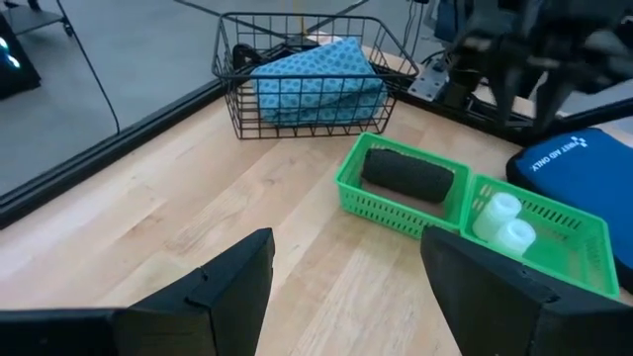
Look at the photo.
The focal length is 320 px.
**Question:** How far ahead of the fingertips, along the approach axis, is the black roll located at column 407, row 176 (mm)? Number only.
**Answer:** 272

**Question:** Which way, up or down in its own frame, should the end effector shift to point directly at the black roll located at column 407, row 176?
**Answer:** down

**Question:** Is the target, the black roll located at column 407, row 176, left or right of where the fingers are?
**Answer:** right

